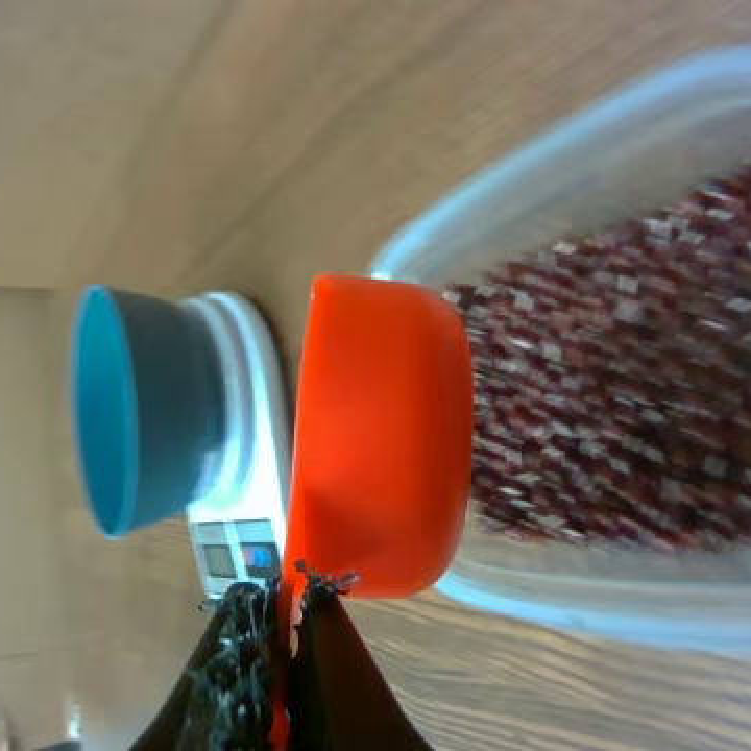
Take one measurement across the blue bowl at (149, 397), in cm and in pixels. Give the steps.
Real size ≈ 13.8 cm
Edge pixels: (148, 297), (148, 524)
Apparent size = 524 - 297 = 227 px
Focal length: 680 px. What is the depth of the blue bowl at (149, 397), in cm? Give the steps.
Distance from the camera = focal length * real size / apparent size = 680 * 13.8 / 227 = 41.3 cm
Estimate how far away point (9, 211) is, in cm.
83.2
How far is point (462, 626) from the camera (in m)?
0.301
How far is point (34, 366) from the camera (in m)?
1.181
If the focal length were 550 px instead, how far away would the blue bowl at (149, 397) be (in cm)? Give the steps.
Distance from the camera = focal length * real size / apparent size = 550 * 13.8 / 227 = 33.4 cm
